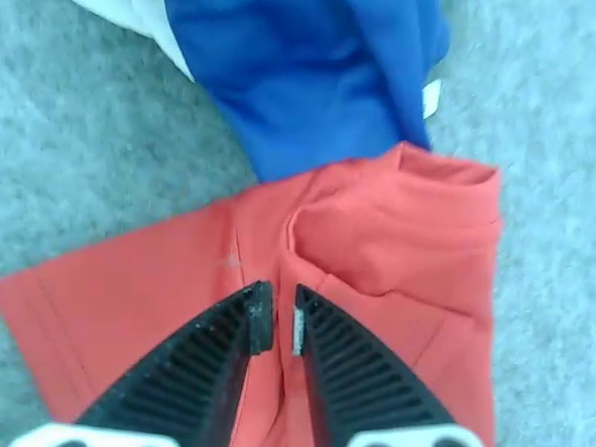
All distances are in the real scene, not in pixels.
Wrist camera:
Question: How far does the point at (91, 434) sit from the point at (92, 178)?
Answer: 5.1 inches

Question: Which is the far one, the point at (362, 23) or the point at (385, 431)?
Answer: The point at (362, 23), it's more distant.

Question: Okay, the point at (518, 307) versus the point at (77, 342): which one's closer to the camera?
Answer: Should be the point at (77, 342).

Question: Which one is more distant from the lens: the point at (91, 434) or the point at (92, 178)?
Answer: That's the point at (92, 178).

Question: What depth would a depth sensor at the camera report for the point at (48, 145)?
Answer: Depth: 6.9 inches.

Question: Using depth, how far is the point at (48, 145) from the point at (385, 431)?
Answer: My estimate is 6.3 inches.

